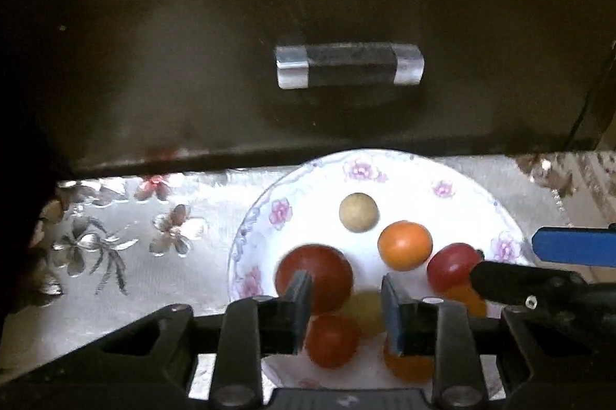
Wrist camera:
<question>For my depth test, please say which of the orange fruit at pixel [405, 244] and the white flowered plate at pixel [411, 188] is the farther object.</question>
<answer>The white flowered plate</answer>
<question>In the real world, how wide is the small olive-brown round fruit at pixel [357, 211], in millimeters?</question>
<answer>25 mm</answer>
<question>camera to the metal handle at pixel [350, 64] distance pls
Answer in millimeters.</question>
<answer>217 mm</answer>
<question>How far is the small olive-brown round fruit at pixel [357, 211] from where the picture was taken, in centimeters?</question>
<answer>24.2 cm</answer>
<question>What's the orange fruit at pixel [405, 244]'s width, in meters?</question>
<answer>0.032 m</answer>
